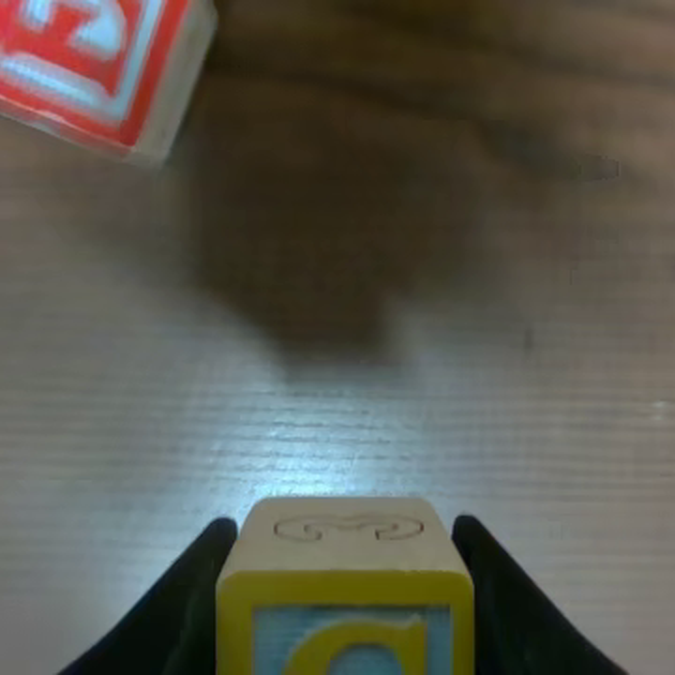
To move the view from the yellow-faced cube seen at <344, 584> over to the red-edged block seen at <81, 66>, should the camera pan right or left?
left

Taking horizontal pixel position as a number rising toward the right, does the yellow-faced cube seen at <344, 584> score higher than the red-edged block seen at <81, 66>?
yes

